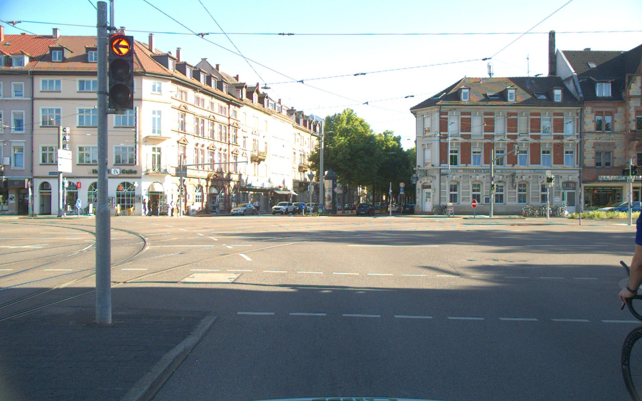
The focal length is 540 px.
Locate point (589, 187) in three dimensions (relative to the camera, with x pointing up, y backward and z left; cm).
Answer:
(111, -6346, -3096)

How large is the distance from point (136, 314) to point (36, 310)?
130cm

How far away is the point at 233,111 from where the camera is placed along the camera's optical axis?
245 feet

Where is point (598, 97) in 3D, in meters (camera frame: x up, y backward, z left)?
(10.29, -58.38, -29.44)

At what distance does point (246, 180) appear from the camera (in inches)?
3075

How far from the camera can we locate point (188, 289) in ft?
27.8

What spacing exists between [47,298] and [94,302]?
2.48 ft

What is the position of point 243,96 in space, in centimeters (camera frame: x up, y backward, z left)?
(1394, -7824, 1195)

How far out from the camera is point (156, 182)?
57.9m

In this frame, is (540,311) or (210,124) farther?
(210,124)

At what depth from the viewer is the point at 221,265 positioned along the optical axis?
11.4m

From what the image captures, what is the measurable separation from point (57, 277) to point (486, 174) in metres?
53.3

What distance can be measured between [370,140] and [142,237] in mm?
51774

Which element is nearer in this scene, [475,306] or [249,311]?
[249,311]

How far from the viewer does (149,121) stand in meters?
57.3

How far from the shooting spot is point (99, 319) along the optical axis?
622 centimetres

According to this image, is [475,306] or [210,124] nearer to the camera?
[475,306]

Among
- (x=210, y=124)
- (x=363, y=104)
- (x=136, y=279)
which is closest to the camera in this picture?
(x=136, y=279)

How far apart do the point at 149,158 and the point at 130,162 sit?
2021 mm

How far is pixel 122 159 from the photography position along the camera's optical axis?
57.3 m

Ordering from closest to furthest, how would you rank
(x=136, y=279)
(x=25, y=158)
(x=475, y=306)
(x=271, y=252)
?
(x=475, y=306)
(x=136, y=279)
(x=271, y=252)
(x=25, y=158)

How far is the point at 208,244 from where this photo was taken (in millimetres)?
16385

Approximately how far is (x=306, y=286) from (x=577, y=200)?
56.2 m
